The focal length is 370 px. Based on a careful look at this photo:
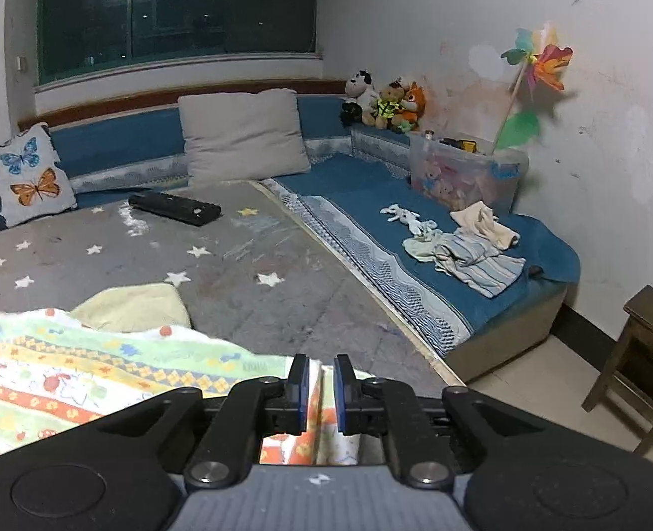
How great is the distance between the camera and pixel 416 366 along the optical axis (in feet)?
0.797

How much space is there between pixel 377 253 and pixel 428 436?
3.253ft

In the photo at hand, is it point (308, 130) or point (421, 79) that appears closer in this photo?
point (421, 79)

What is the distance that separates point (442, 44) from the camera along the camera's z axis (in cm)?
144.1

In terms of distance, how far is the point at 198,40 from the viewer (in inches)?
84.45

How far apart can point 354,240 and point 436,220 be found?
0.311m

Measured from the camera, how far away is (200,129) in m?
1.589

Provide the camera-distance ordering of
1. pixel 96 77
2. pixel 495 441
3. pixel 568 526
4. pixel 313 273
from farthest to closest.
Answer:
pixel 96 77 → pixel 313 273 → pixel 495 441 → pixel 568 526

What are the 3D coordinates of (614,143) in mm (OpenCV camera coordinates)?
(916, -390, 878)

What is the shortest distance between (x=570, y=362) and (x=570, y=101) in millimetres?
919

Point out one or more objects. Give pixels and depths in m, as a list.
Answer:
- garment (67, 377): 0.177 m
- yellow cloth (134, 306): 0.254 m
- blue sofa (369, 186): 1.530 m

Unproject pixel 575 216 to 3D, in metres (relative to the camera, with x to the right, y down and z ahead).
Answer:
(0.869, -0.176, 1.090)

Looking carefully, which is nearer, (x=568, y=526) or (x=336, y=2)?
(x=568, y=526)

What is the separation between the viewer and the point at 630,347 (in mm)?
829

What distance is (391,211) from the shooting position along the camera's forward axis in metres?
1.267

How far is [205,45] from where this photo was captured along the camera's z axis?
218.3cm

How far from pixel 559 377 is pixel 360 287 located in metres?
1.129

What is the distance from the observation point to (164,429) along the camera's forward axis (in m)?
0.067
